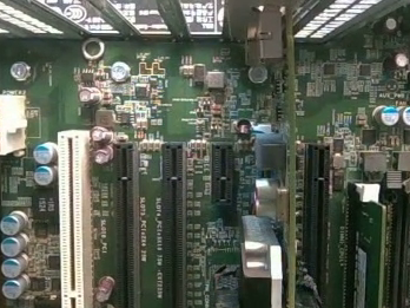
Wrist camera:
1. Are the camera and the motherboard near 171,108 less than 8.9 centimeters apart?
no
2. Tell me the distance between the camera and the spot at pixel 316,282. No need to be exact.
approx. 20 centimeters
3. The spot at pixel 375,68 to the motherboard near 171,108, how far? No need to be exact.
approx. 9 centimeters
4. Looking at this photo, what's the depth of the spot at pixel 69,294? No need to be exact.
approx. 20 centimeters
